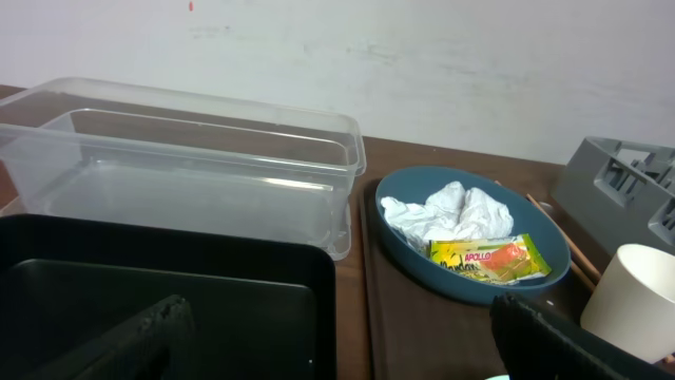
the black tray at <88, 270> side-to-side offset from the jaws: 8 in left
the bowl at <411, 184> side-to-side offset from the jaws: 4 in right
distance from camera to the black tray at <88, 270>: 11 in
gripper advance needed to reach the bowl at <411, 184>: 13 in
